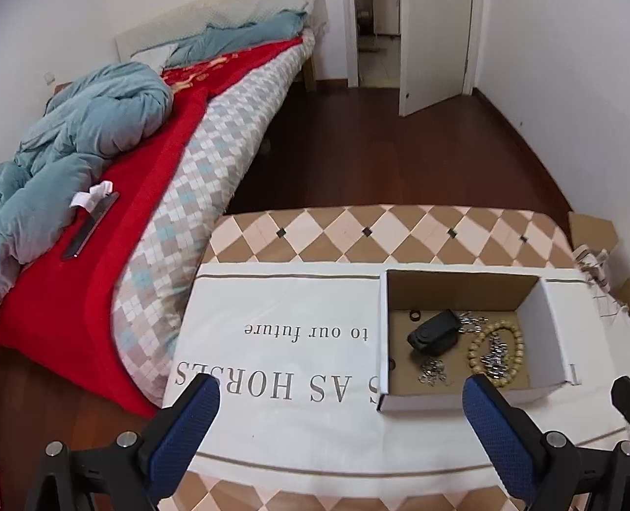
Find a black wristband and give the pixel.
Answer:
(435, 332)

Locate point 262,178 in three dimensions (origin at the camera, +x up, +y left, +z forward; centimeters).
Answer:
(35.0, 24.1, 132.2)

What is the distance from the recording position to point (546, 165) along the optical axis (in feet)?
3.599

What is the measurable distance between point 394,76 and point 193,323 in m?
2.582

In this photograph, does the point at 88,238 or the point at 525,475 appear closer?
the point at 525,475

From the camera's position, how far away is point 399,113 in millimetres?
1653

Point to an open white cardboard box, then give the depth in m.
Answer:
[550,328], 0.226 m

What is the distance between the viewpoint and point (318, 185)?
123.9 centimetres

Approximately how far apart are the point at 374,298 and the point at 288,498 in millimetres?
245

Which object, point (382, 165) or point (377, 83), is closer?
point (382, 165)

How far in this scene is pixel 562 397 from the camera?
0.227 metres

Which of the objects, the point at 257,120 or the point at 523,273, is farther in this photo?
the point at 257,120

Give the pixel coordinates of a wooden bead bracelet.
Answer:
(497, 350)

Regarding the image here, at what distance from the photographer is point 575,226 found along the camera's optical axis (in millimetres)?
657

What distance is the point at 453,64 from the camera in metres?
1.607

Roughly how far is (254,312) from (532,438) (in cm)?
33.0

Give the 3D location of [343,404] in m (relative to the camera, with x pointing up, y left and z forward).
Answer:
(-0.149, -0.027, 0.274)

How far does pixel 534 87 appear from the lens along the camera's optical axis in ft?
3.484

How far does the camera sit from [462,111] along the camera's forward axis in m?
1.672

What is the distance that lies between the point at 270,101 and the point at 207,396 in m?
0.966
